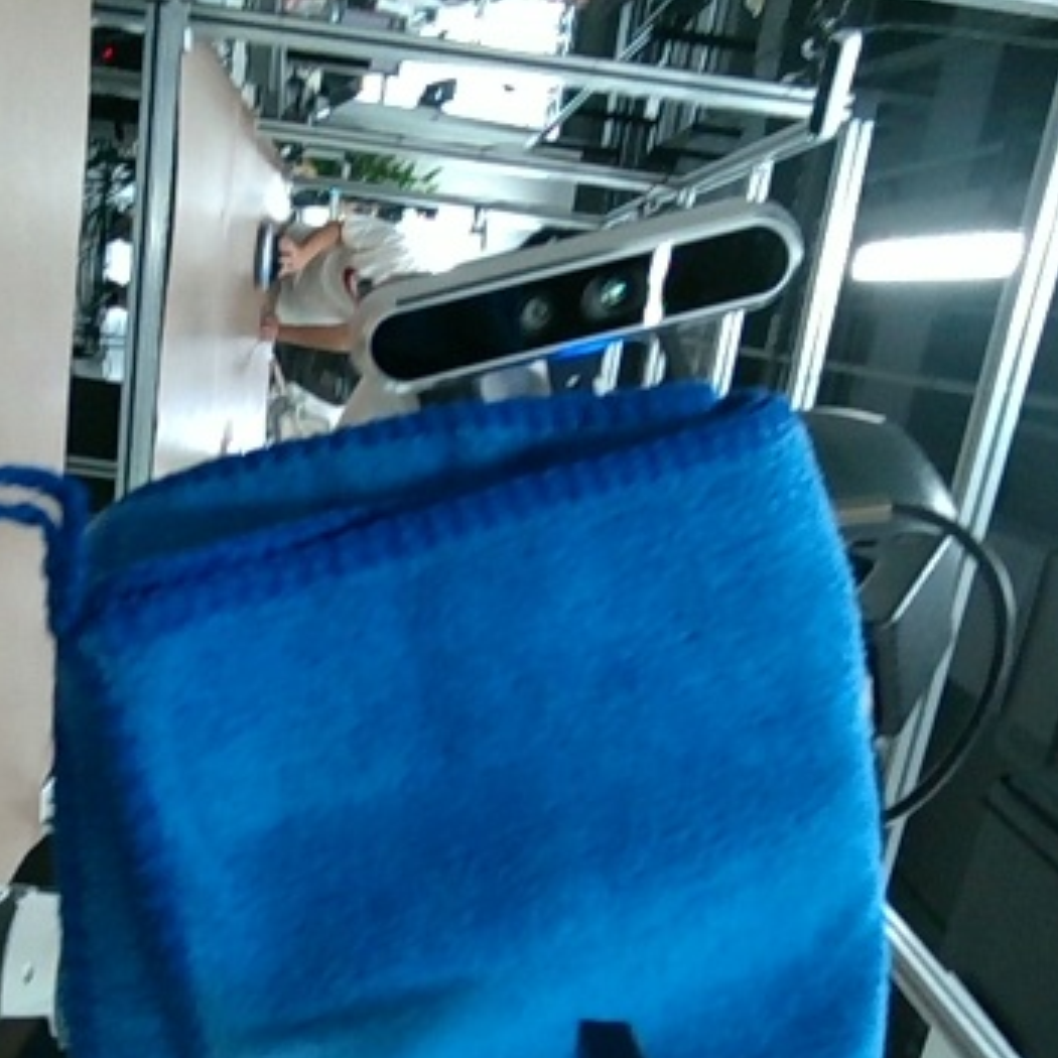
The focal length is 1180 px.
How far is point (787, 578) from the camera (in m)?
0.160
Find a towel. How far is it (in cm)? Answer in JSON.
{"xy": [460, 708], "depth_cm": 15.3}
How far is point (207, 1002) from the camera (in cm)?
15.1
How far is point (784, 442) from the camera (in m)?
0.161
